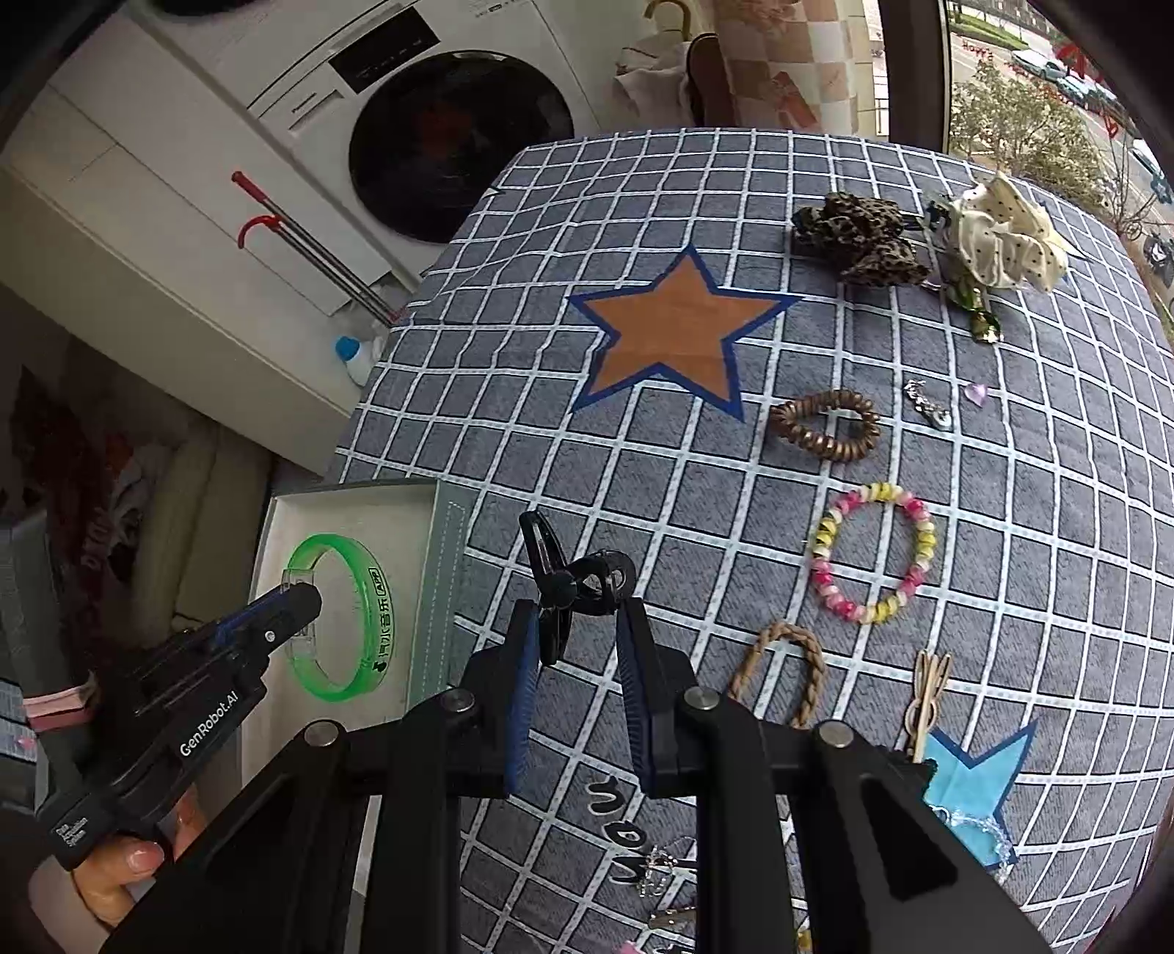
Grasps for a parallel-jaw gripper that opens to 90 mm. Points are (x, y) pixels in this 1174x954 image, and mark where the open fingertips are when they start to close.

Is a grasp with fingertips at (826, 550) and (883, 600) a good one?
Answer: No

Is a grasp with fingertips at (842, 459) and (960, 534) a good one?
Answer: No

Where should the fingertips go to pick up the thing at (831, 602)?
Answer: [[814, 496], [930, 600]]

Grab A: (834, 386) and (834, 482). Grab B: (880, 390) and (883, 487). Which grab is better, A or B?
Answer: A

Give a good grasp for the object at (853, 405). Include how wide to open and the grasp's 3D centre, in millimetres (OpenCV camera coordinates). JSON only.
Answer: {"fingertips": [[821, 480], [825, 385]], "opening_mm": 58, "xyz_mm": [133, -38, 213]}

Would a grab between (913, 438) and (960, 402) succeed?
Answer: Yes

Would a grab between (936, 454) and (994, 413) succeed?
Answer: No

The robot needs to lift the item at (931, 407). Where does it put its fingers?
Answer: [[905, 434], [966, 407]]

